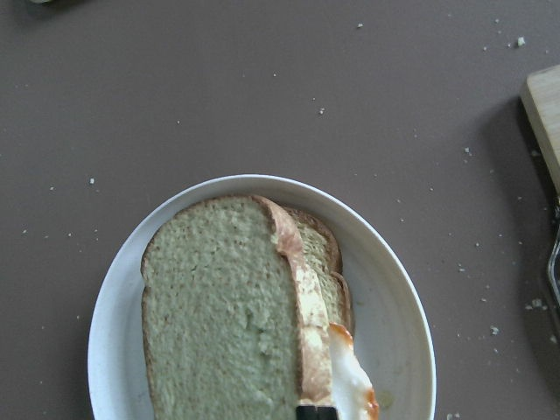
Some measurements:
point [157, 58] behind point [345, 238] (depth): 8.6 cm
point [543, 145] depth from viewpoint: 19.8 cm
point [207, 222] ↔ point [518, 130] distance: 17.1 cm
viewer distance to point [16, 205]: 33.4 cm
spatial distance point [157, 58] to point [161, 38]: 1.6 cm
